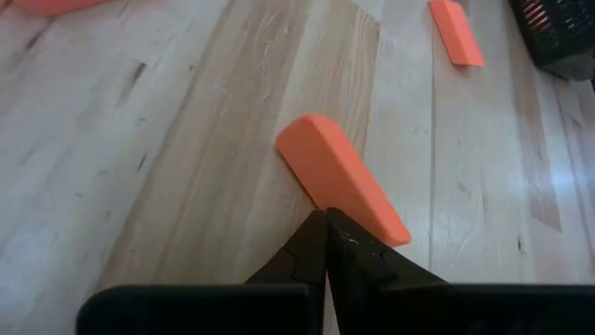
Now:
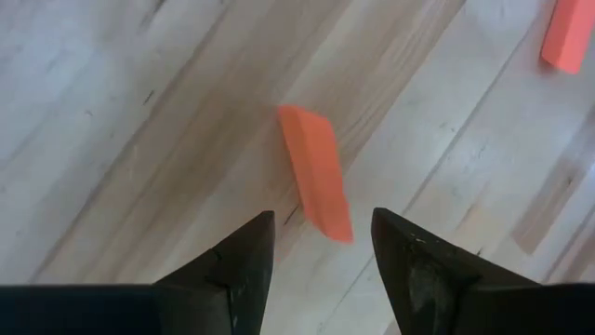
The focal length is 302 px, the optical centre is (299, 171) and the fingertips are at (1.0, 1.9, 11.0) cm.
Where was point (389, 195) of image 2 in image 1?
[414, 193]
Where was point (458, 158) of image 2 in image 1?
[445, 155]
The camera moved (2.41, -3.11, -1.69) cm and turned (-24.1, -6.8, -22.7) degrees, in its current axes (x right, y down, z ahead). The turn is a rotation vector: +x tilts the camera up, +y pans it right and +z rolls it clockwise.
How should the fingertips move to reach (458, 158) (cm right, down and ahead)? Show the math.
Same point in image 1: (445, 155)
Lens distortion: small
Without the rotation = (445, 155) rotated by (24.1, 6.8, 22.7) degrees = (526, 93)
Disparity in x = 526 - 458 = 68 px
Pixels from centre = 526 - 299 = 227 px
Depth = (focal length * move right - pixels from centre * move ahead) / disparity = (302 * 2.41 - 227 * (-1.69)) / 68 = (727.82 - (-383.63)) / 68 = 1111.45 / 68 = 16.3 cm
Right of the camera = (x - centre x) * depth / focal length = (458 - 299) * 16.3 / 302 = 8.6 cm
Down from the camera = (y - centre y) * depth / focal length = (158 - 171) * 16.3 / 302 = -0.7 cm
From the fingertips = (right, down, depth) - fingertips = (8.6, -0.7, 16.3) - (1.0, 1.9, 11.0) = (7.6, -2.6, 5.3) cm
Would the fingertips close on that exact spot? no
